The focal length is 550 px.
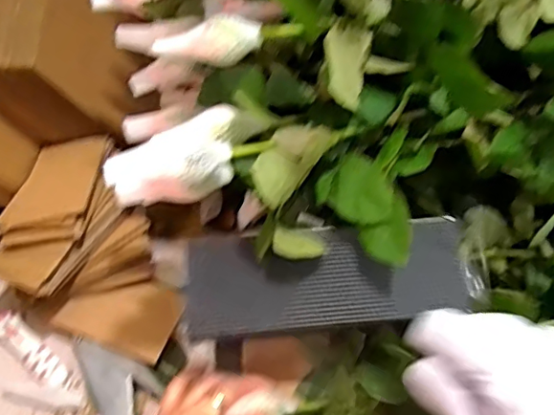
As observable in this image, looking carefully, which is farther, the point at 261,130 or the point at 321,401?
the point at 321,401

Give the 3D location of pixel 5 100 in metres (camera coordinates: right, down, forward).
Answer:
(-0.285, -0.112, 0.595)

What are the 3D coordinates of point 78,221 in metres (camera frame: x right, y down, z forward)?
(-0.200, 0.014, 0.570)

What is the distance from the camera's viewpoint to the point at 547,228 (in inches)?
20.67

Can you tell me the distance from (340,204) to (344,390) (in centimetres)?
16.2

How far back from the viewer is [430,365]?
35.1 centimetres

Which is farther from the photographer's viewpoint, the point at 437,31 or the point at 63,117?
the point at 63,117

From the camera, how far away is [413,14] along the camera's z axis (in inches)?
15.36

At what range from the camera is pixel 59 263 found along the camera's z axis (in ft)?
1.845

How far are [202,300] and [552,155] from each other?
0.307 m

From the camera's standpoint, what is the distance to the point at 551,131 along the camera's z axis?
0.444 meters

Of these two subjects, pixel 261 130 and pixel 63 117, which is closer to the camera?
pixel 261 130

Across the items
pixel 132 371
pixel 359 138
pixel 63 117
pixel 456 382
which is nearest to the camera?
pixel 456 382

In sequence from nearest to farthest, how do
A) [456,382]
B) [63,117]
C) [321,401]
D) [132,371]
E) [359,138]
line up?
[456,382], [359,138], [321,401], [132,371], [63,117]

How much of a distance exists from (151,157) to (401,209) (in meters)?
0.180

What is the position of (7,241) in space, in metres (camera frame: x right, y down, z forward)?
(-0.269, 0.034, 0.566)

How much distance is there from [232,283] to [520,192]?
0.332 meters

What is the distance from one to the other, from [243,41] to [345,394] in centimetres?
29.2

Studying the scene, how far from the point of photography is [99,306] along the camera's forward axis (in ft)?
2.008

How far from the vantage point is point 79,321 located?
0.609 metres

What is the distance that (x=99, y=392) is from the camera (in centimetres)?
57.9

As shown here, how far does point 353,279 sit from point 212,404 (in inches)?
5.96

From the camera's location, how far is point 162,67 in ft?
1.694
